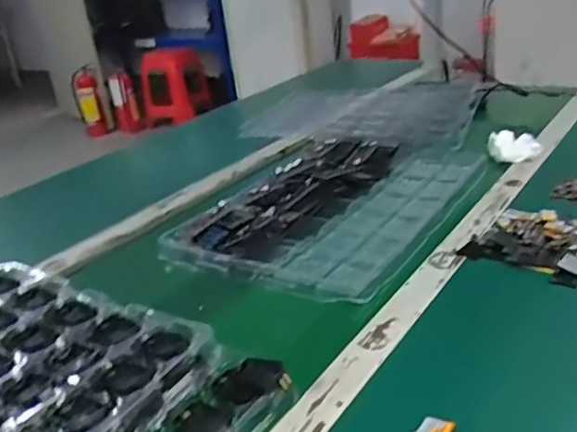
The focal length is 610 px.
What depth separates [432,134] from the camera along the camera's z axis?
1134 millimetres

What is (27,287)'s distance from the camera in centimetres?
70.4

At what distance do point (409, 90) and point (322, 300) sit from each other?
78.9 cm

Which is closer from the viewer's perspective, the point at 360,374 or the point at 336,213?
the point at 360,374

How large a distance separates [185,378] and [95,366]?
0.267ft

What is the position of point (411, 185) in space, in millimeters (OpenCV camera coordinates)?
(191, -48, 930)

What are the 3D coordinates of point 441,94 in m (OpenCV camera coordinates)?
(0.333, -0.265, 1.306)

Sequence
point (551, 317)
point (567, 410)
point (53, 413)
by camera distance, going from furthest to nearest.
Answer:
point (567, 410), point (551, 317), point (53, 413)

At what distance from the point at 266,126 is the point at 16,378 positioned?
36.94 inches

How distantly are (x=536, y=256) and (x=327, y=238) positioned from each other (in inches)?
10.00

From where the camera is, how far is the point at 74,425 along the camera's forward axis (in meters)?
0.488

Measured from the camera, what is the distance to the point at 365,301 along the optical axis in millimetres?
646

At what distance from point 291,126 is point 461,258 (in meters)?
0.676

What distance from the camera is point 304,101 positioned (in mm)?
1411

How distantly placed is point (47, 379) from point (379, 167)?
0.608 m

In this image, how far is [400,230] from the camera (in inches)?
30.90

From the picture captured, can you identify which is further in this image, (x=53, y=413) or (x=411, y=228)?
(x=411, y=228)

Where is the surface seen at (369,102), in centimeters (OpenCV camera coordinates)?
(17.1, -24.2, 127.8)

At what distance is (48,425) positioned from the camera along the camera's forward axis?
19.17 inches

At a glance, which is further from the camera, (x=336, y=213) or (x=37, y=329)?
(x=336, y=213)

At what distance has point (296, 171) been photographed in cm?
99.6

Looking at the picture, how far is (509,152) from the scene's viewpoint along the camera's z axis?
3.250ft

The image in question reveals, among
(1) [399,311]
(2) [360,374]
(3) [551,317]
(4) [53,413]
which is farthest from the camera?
(3) [551,317]
